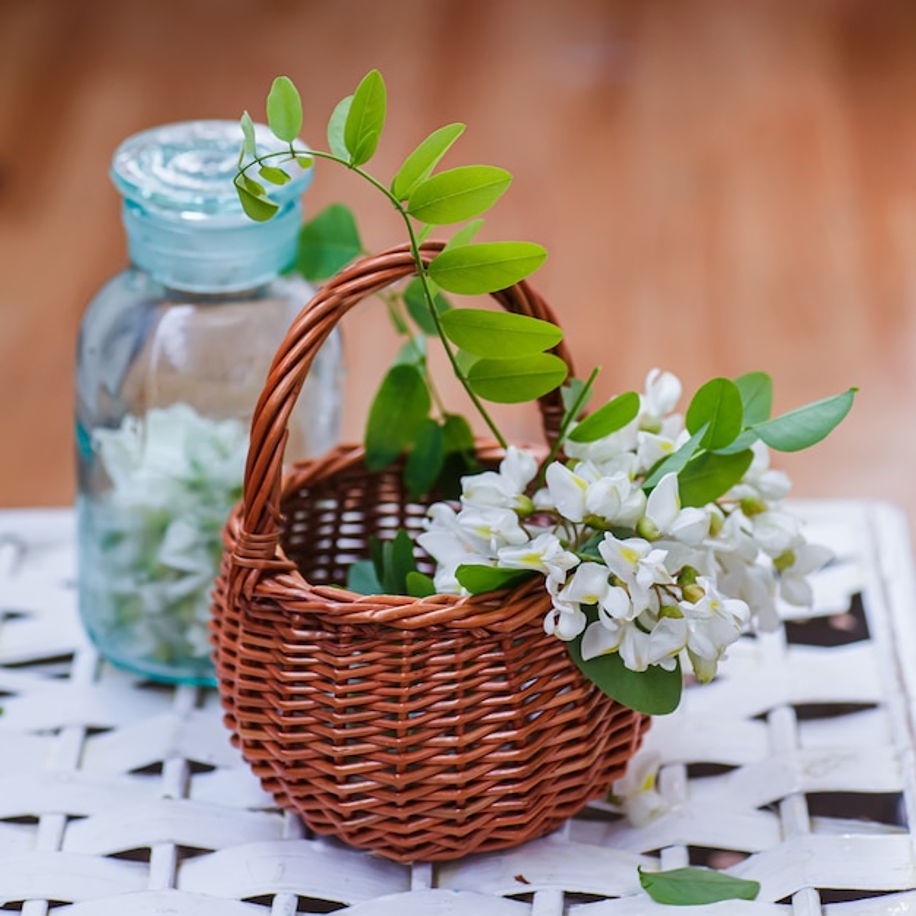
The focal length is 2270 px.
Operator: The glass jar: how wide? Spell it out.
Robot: One hundred one millimetres.
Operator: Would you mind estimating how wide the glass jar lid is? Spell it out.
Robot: Seventy-eight millimetres.
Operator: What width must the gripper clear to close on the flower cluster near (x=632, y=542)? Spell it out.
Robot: Ninety-three millimetres.
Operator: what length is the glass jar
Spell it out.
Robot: Two hundred fourteen millimetres.
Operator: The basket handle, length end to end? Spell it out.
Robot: One hundred thirty millimetres.
